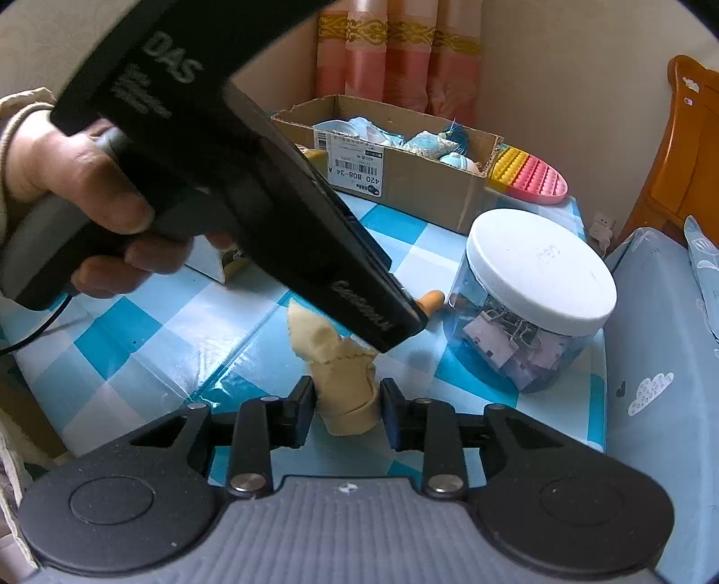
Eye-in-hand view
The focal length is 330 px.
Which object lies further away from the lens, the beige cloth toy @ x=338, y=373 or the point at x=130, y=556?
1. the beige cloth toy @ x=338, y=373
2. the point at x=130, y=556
1
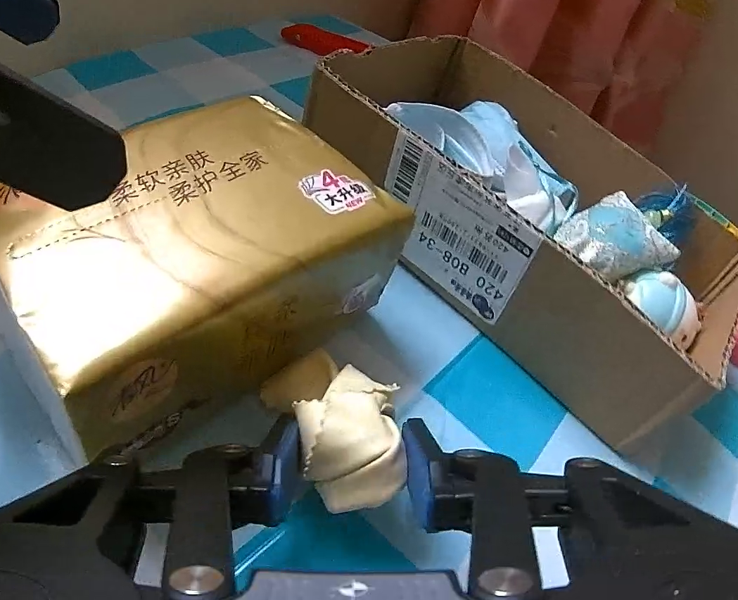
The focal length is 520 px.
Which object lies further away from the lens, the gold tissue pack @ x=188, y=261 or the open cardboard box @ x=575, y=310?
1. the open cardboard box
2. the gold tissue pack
1
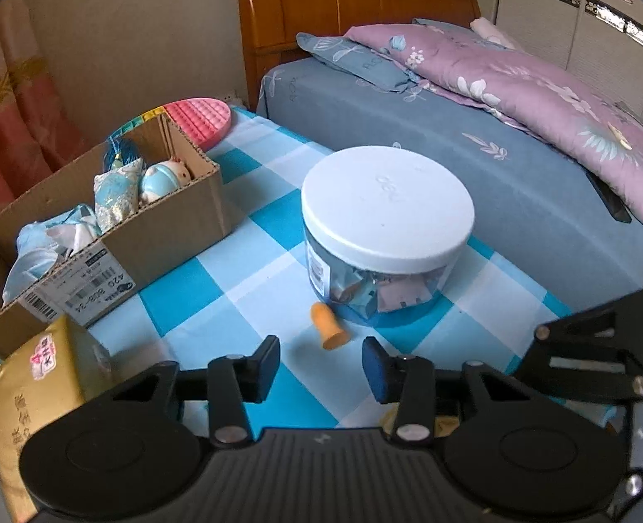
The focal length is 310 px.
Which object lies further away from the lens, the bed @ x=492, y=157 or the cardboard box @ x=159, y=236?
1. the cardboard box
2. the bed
2
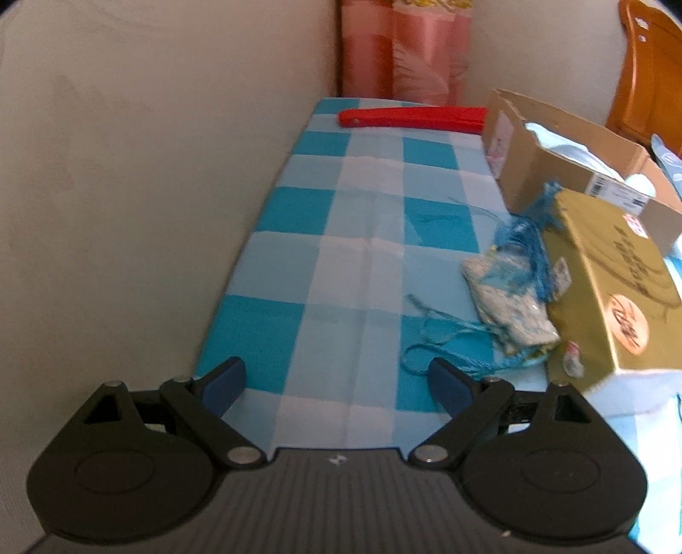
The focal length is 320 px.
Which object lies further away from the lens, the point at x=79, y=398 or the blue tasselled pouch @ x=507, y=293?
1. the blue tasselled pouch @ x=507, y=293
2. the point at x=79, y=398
1
